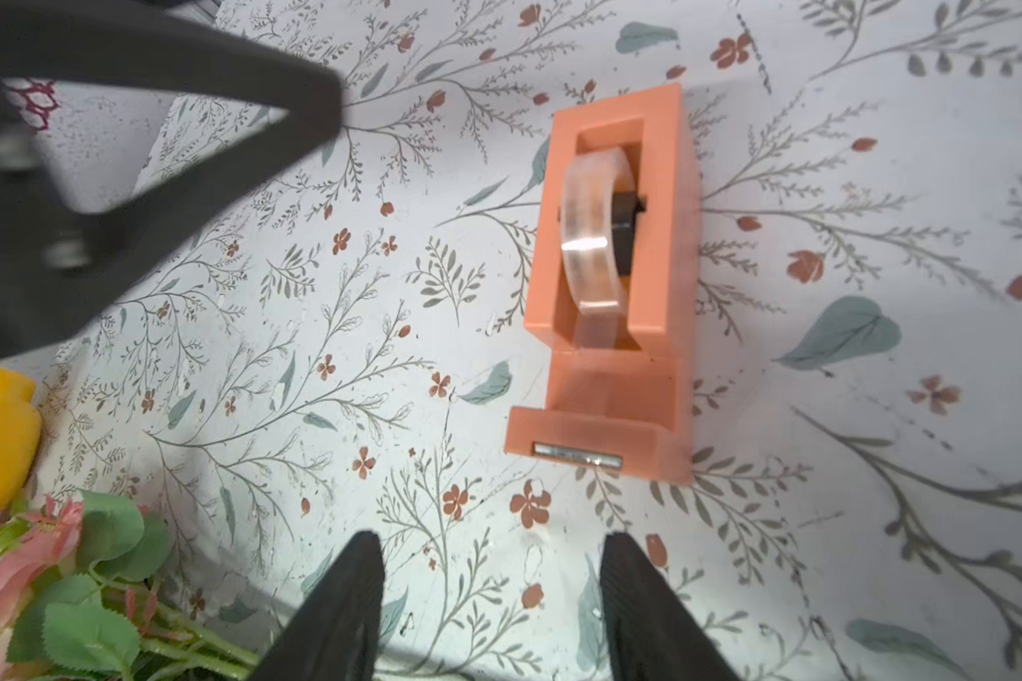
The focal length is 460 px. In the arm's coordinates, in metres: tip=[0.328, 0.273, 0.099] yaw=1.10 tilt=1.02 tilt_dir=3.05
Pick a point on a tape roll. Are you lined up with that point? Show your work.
Tape roll: at (599, 171)
Going straight down, the gripper lands at: (618, 551)
Offset right in the image ≈ 0.027 m, after correcting for the viewing angle (in raw pixels, the point is left of the landing spot)
Offset up in the image ≈ 0.092 m
Image right, in the arm's axes = (cos(yaw), sin(yaw)) = (cos(1.10), sin(1.10)) = (0.454, 0.891)
Image up, in the arm's axes = (-sin(yaw), cos(yaw)) = (-0.891, 0.454)
Move = offset right × image right + offset up × image up = 0.027 × (0.454, 0.891) + 0.092 × (-0.891, 0.454) = (-0.070, 0.066) m
Target = tip + move = (0.328, 0.273) + (-0.070, 0.066) = (0.258, 0.339) m
Length of the move = √((-0.070)² + 0.066²) = 0.096 m
Lined up (within 0.02 m)? 0.096 ≥ 0.02, so no
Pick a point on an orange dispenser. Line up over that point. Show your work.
Orange dispenser: at (603, 364)
Going straight down, the gripper lands at: (618, 551)
Offset right in the image ≈ 0.012 m, after correcting for the viewing angle (in raw pixels, the point is left of the landing spot)
Offset up in the image ≈ 0.052 m
Image right, in the arm's axes = (cos(yaw), sin(yaw)) = (cos(1.10), sin(1.10)) = (0.454, 0.891)
Image up, in the arm's axes = (-sin(yaw), cos(yaw)) = (-0.891, 0.454)
Move = offset right × image right + offset up × image up = 0.012 × (0.454, 0.891) + 0.052 × (-0.891, 0.454) = (-0.041, 0.034) m
Target = tip + move = (0.328, 0.273) + (-0.041, 0.034) = (0.287, 0.307) m
Length of the move = √((-0.041)² + 0.034²) = 0.053 m
Already lined up (within 0.02 m)? 0.053 ≥ 0.02, so no
